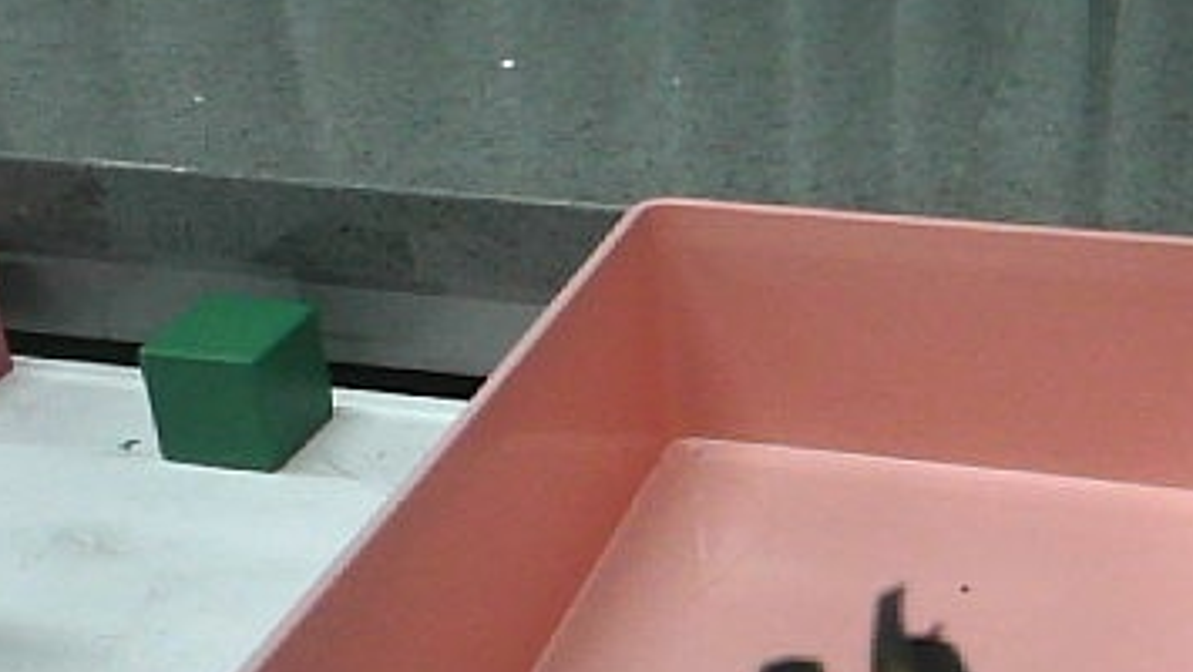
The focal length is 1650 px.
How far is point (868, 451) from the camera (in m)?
0.637
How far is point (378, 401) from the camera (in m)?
0.689
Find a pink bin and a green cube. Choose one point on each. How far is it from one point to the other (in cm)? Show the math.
Pink bin: at (771, 414), depth: about 63.8 cm
Green cube: at (233, 374), depth: about 62.2 cm
Gap across the image: about 20.1 cm
Depth gap = 63.8 - 62.2 = 1.6 cm
Straight-line distance = sqrt(gap across the image^2 + depth gap^2) = sqrt(20.1^2 + 1.6^2) = 20.2 cm
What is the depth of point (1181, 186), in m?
0.654
